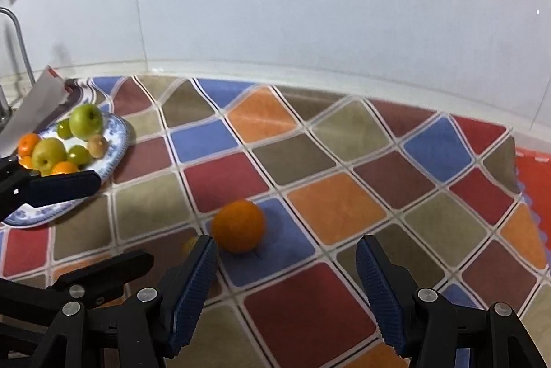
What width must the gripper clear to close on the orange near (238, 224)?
around 36 mm
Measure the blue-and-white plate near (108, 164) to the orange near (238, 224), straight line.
around 181 mm
